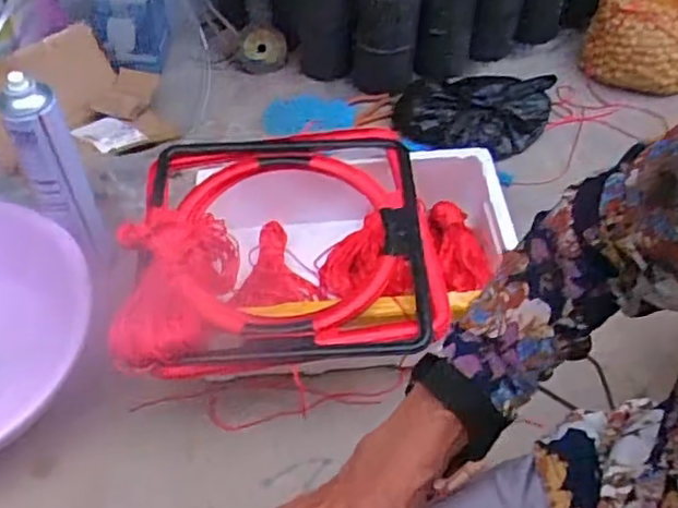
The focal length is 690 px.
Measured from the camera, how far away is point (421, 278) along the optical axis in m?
0.81

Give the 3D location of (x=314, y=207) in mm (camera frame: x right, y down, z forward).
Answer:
(-35, -68, 1013)

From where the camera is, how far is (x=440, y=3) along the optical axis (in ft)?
3.83

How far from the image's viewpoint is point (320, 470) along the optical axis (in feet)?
2.70

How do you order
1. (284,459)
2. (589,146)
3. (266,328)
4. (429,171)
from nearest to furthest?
(266,328) < (284,459) < (429,171) < (589,146)

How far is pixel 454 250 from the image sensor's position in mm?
907

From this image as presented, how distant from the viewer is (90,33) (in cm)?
119.1

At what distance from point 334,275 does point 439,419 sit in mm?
545

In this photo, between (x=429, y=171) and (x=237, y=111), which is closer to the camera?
(x=429, y=171)

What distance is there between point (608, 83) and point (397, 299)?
68.6 cm

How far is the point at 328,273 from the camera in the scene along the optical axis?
0.95 metres

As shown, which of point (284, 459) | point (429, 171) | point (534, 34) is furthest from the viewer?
point (534, 34)

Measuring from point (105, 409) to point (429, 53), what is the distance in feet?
2.63

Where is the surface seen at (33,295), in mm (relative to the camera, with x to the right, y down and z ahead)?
(-422, 58, 949)

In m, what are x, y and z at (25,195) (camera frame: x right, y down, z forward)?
(-0.478, -0.089, 1.050)

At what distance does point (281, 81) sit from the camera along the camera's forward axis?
1.26m

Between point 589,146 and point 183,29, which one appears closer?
point 589,146

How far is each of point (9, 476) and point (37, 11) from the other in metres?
0.77

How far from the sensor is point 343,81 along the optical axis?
123.5cm

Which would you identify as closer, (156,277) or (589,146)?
(156,277)

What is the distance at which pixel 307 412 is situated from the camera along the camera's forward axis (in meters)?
0.87

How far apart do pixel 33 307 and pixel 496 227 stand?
0.64 m

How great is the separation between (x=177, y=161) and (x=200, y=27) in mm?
514
